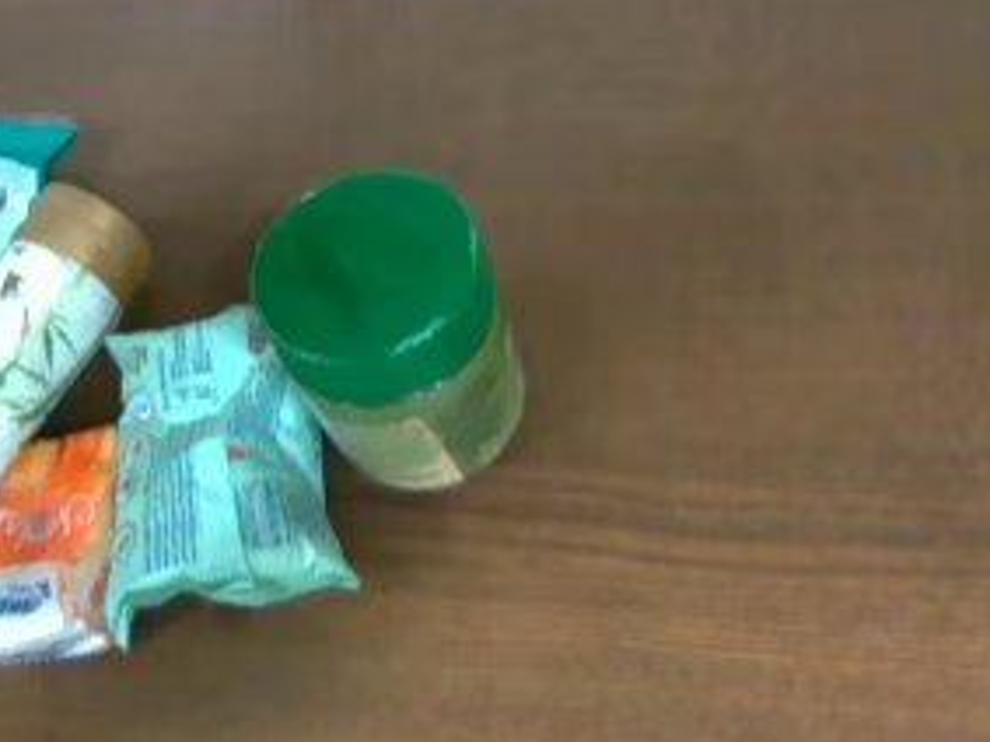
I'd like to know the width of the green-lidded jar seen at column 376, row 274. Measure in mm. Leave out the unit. 59
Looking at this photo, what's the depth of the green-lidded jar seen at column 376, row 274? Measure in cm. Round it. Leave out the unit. 32
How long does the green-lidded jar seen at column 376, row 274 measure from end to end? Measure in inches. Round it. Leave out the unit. 4
